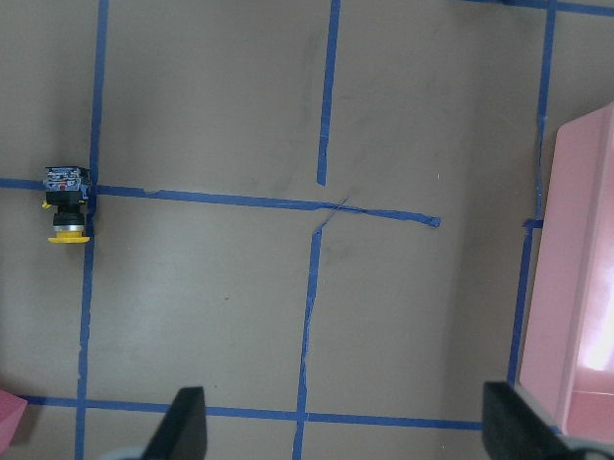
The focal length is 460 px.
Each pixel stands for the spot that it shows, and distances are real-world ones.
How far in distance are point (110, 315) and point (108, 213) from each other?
0.362ft

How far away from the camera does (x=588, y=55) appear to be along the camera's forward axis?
50.0 centimetres

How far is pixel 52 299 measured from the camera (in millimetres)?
493

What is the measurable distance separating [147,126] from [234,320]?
23.0 centimetres

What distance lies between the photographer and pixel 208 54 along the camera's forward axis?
48.2 centimetres

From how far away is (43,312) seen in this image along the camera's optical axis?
494 millimetres

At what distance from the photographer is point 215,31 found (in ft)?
1.578

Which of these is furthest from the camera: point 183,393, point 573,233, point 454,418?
point 454,418

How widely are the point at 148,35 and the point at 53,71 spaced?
10.6cm

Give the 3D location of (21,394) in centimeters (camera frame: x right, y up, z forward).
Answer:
(-31.4, -18.1, 49.9)

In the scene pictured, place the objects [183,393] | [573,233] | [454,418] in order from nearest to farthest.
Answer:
[183,393]
[573,233]
[454,418]

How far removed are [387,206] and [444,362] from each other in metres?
0.188

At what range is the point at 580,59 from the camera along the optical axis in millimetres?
500

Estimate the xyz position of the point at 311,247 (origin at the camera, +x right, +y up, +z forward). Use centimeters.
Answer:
(0.5, -1.9, 50.1)

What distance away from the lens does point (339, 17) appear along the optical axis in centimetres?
48.6

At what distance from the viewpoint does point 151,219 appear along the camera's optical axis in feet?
1.614

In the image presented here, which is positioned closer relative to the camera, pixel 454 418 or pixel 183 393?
pixel 183 393

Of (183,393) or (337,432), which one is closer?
(183,393)

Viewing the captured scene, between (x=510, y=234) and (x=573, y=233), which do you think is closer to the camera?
(x=573, y=233)

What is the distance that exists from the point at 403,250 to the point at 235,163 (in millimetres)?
207

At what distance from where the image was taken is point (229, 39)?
1.582ft

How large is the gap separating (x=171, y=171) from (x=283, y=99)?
14.3 centimetres

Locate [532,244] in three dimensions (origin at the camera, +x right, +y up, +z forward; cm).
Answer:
(25.3, -1.6, 51.1)
